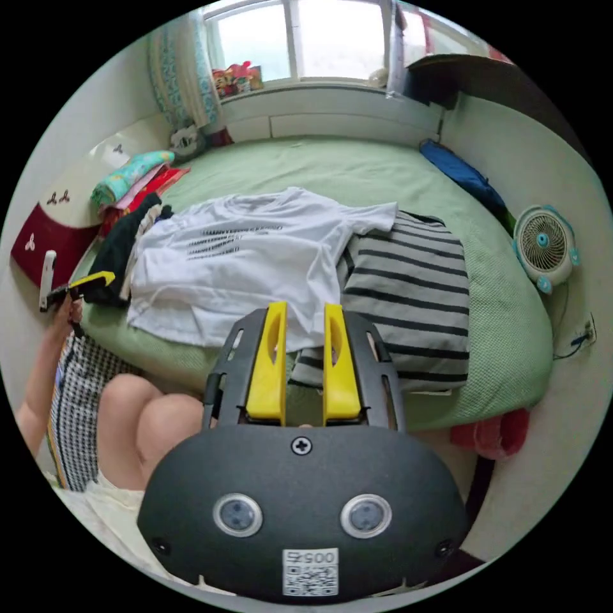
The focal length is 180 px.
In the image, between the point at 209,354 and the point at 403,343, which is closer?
the point at 403,343

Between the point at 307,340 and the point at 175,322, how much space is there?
0.282 meters

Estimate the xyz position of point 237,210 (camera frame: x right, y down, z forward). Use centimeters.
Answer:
(-21.7, -30.3, 47.1)

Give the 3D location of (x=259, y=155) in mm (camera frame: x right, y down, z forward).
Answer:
(-284, -885, 778)

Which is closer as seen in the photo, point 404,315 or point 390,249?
point 404,315

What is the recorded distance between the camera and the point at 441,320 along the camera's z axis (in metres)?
0.222

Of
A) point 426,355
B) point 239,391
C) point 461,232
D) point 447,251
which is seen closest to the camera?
point 239,391

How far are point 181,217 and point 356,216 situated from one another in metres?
0.598

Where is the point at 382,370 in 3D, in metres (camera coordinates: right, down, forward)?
(0.033, 0.027, 0.074)

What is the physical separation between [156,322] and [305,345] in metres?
0.353

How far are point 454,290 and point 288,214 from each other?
417mm

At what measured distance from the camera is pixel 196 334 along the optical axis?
291 mm

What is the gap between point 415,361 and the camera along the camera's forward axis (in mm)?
212

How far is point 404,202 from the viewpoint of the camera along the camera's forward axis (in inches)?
17.70

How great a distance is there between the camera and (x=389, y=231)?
276 millimetres

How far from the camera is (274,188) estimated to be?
1.704ft

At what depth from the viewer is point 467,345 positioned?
21.0cm

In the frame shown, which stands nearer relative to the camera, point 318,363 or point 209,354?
point 318,363

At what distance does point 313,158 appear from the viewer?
0.682m

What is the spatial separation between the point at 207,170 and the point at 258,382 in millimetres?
1239

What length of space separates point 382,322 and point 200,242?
490 mm

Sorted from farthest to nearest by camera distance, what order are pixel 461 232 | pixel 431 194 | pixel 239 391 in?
1. pixel 431 194
2. pixel 461 232
3. pixel 239 391

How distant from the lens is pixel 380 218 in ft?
0.974
